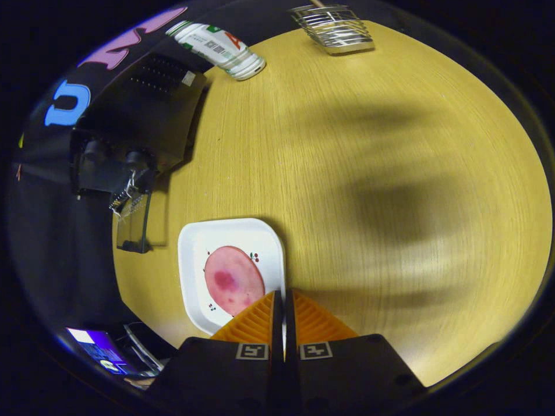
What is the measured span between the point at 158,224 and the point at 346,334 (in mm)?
340

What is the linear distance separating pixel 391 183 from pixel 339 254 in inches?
2.93

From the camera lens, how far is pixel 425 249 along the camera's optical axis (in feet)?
0.340

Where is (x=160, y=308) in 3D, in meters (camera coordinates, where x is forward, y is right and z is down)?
(0.299, -0.258, 0.242)

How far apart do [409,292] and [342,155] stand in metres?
0.136

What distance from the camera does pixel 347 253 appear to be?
136 mm

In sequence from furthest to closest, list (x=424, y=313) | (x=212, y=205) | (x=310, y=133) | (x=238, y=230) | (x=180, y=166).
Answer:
(x=180, y=166), (x=212, y=205), (x=238, y=230), (x=310, y=133), (x=424, y=313)

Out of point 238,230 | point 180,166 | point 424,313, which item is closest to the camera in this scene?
point 424,313

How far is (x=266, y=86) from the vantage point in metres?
0.200

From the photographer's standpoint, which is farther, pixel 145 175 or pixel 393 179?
pixel 145 175

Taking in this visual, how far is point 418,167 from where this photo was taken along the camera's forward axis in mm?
110

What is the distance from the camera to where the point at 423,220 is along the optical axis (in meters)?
0.107

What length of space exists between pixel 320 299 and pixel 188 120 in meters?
0.326

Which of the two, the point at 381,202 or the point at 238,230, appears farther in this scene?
the point at 238,230

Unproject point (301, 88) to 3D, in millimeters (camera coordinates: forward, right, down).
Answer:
(171, 24, -153)

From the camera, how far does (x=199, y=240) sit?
0.718 ft

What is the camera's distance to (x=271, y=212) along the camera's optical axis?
0.175 metres

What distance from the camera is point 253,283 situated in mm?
167

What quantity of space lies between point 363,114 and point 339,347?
0.186m

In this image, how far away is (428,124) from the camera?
0.338ft

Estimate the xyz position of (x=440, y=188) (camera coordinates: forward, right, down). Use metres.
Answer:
(0.100, 0.117, -0.018)

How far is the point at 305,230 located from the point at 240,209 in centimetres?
7.6

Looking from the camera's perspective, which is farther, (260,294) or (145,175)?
(145,175)
